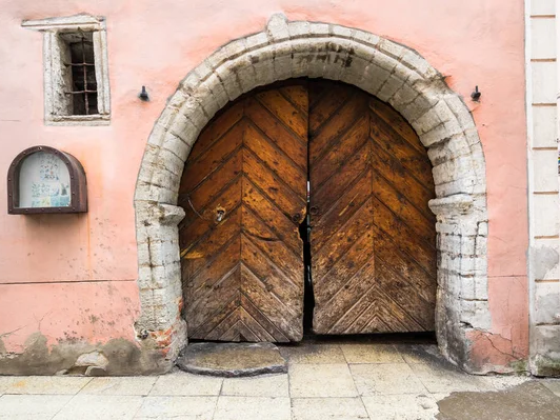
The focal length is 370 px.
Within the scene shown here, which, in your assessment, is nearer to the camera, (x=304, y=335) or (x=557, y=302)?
(x=557, y=302)

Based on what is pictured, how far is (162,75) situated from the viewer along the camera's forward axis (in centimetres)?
281

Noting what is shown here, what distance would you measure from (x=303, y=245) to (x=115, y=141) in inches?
70.5

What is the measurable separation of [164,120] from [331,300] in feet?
6.83

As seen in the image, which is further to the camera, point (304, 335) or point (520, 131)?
point (304, 335)

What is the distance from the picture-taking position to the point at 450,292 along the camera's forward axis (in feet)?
9.76

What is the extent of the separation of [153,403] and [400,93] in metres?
2.93

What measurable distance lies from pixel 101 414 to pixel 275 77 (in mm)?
2740

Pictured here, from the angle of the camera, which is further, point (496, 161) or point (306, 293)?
point (306, 293)

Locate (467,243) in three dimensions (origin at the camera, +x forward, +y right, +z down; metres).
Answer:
(2.80, 1.44, 0.26)

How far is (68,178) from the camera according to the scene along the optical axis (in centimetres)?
272

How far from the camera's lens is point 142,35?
282cm

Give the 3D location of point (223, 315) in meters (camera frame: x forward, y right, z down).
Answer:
(3.27, -0.50, 0.93)

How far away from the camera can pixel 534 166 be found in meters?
2.78

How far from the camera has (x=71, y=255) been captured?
281 cm

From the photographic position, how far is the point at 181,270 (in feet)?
10.7

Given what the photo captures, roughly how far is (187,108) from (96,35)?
90 centimetres

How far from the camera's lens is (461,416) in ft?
7.49

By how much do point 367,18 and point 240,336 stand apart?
2.83 meters

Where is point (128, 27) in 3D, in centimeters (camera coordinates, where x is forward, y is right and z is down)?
(282, -115, -139)

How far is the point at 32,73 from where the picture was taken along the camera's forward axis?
2.82m
